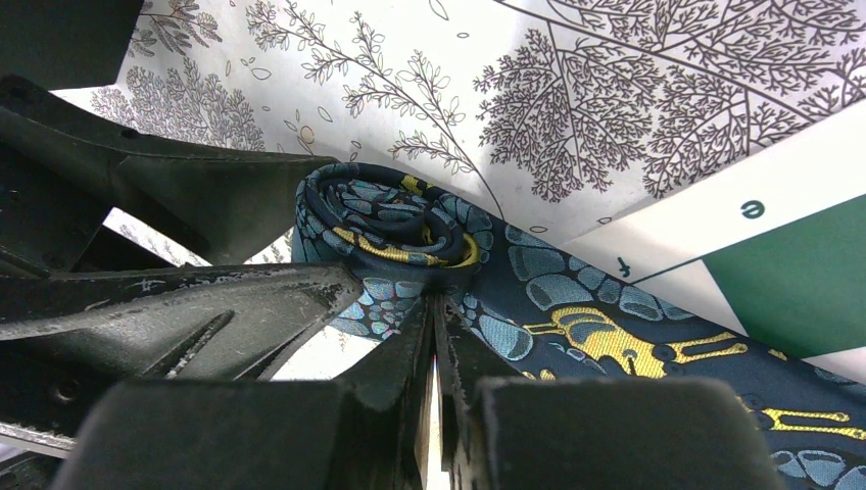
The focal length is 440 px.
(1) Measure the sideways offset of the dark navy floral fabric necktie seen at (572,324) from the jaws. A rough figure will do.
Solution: 4 centimeters right, more or less.
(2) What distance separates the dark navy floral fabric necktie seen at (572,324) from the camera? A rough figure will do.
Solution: 13 centimeters.
